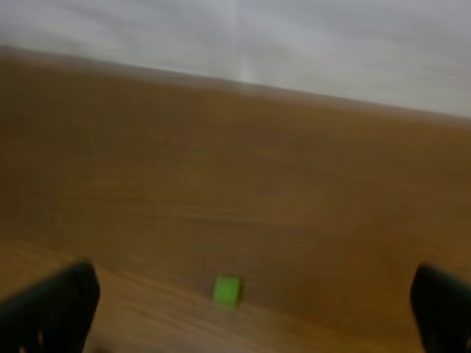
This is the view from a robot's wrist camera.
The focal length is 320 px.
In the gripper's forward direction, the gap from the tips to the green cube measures 8 inches.
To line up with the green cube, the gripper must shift left.
